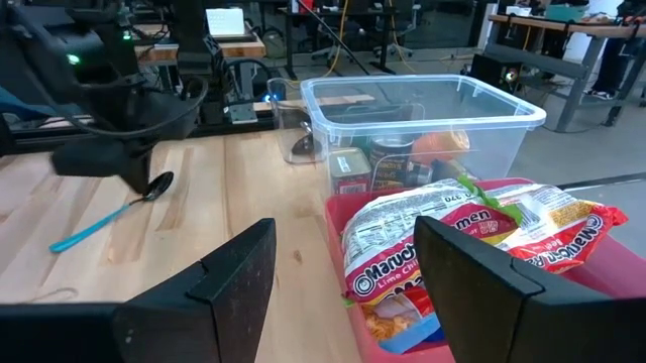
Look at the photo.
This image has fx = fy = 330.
I want to touch the pink bin at (611, 273). How should I move, in my own frame? Answer in centimetres.
right: 25.0cm, down: 12.6cm and forward: 15.1cm
Ignoring left-right and up-down, how far ahead of the fingers along the gripper's pointing direction is the can at (350, 170)? Answer in centimetres.
24.8cm
For the teal handle at (62, 246), what's the left/right correction for the gripper? Answer in centimetres.
left: 31.3cm
What is the projected distance from the fingertips to the teal handle at (62, 246) along the approach direction? Answer in centimetres.
23.0cm
